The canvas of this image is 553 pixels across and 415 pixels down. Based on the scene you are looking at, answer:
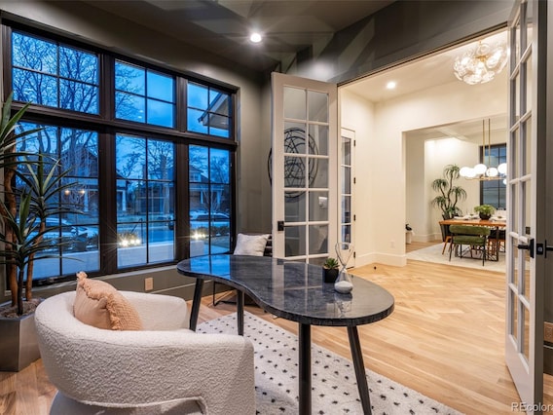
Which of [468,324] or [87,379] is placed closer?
[87,379]

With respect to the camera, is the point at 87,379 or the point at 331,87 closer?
the point at 87,379

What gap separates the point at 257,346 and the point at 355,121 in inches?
159

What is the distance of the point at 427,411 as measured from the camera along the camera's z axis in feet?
5.04

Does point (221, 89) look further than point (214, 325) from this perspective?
Yes

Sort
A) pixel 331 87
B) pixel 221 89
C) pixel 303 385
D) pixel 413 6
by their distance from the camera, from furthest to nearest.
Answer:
pixel 221 89, pixel 331 87, pixel 413 6, pixel 303 385

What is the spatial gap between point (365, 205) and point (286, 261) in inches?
143

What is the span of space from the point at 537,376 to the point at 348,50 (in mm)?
2957

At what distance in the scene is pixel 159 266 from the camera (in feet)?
10.2

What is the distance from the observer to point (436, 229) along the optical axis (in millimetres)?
8397

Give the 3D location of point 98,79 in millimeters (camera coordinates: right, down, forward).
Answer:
(-1770, -1271, 2694)

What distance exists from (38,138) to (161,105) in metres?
1.22

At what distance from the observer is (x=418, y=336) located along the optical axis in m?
2.45

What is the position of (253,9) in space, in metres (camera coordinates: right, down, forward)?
(-0.22, -1.88, 2.65)

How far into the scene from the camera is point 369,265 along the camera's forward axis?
16.7 ft

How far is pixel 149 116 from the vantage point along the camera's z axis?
3.02 metres

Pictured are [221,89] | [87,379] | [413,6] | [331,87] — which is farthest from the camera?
[221,89]

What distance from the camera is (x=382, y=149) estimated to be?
5278 millimetres

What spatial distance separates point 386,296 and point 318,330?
1.50 metres

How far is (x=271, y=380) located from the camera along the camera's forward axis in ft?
5.81

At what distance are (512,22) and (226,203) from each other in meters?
3.11

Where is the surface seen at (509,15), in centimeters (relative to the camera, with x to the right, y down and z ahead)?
(156, -130, 197)

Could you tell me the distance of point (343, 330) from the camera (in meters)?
2.56
